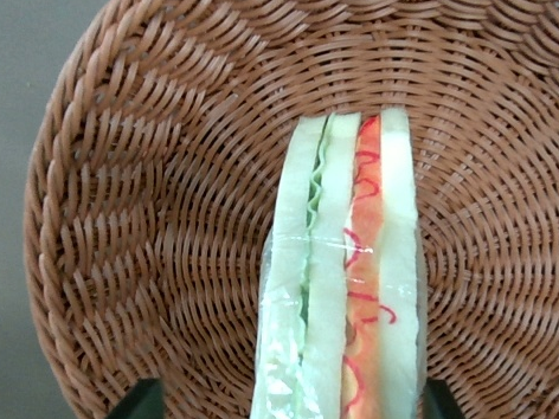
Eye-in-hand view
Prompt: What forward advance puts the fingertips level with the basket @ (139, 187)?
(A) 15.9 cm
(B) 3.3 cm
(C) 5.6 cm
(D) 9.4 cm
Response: (C)

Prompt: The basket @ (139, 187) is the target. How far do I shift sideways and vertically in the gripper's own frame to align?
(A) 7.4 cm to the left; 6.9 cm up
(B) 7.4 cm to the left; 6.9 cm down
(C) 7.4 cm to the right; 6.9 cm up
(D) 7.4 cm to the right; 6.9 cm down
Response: (A)

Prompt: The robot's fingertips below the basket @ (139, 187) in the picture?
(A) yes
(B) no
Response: (A)

